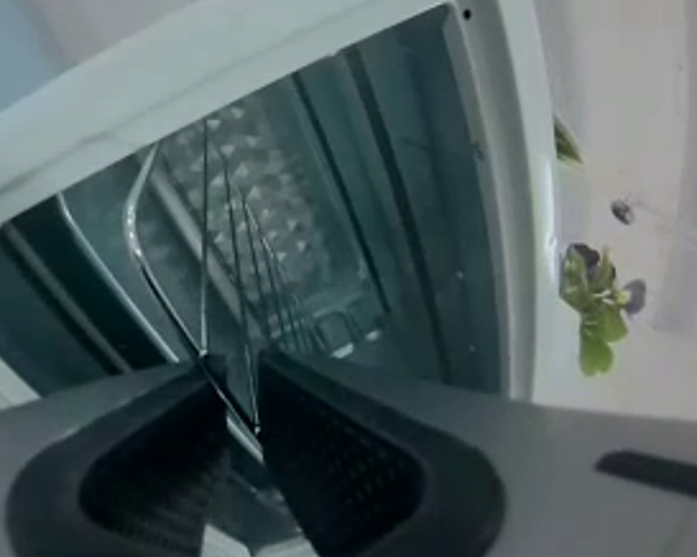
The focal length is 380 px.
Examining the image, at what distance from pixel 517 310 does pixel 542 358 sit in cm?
5.1

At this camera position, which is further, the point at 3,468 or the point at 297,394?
the point at 297,394

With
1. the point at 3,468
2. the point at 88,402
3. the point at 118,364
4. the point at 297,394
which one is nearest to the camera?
the point at 3,468

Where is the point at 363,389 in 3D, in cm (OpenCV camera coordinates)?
(0.4, 2.6, 9.5)

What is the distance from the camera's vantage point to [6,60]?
21.2 centimetres

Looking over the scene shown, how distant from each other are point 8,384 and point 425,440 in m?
0.16

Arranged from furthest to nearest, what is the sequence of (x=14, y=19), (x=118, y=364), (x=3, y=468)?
(x=14, y=19)
(x=118, y=364)
(x=3, y=468)

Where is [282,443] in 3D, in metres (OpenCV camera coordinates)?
(-0.017, 0.048, 0.113)

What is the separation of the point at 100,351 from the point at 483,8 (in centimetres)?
23.0

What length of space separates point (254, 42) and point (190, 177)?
0.28 m

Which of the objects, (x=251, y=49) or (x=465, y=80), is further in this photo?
(x=465, y=80)

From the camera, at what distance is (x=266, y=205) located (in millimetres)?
380

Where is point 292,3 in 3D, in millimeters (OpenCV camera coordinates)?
(-11, -67, 79)

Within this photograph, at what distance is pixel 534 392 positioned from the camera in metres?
0.25

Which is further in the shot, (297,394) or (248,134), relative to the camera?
(248,134)

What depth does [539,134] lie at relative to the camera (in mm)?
133

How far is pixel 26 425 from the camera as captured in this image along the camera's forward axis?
0.198 ft

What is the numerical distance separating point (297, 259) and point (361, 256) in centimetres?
7.1

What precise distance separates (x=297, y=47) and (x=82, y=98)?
0.06 metres

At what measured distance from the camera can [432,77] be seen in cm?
13.4

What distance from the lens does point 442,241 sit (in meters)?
0.21

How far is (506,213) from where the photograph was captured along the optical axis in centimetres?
15.6

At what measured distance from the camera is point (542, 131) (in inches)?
5.23
